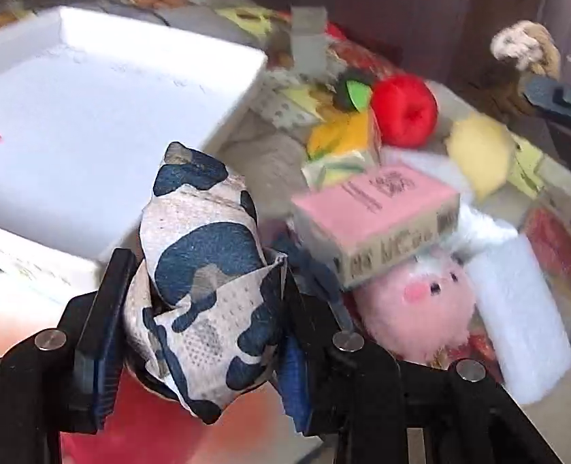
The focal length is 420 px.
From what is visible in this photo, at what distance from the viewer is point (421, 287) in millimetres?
191

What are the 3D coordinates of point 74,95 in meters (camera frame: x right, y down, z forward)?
(-0.178, -0.114, 0.309)

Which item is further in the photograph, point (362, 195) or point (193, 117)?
point (193, 117)

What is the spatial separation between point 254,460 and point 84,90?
0.319m

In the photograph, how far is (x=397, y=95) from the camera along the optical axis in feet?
1.117

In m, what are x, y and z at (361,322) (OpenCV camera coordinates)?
(0.038, 0.045, 0.203)

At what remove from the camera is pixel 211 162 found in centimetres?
10.1

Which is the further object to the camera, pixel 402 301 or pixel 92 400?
pixel 402 301

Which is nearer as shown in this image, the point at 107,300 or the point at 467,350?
the point at 107,300

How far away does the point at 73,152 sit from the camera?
25.5 centimetres

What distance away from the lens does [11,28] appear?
30.8 cm

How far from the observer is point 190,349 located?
0.255 ft

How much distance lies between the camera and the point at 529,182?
0.385m

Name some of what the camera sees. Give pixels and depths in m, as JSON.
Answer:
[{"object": "camouflage-patterned beanbag", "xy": [205, 270], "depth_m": 0.085}, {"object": "pink plush pig", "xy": [420, 304], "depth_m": 0.188}, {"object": "pink tissue pack", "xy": [379, 215], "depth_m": 0.185}, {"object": "white tray", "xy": [79, 120], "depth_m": 0.284}]

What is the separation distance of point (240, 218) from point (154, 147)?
0.699 ft

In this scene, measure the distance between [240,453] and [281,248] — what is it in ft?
0.301

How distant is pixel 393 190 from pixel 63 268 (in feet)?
0.497

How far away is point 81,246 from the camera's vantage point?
0.663 ft
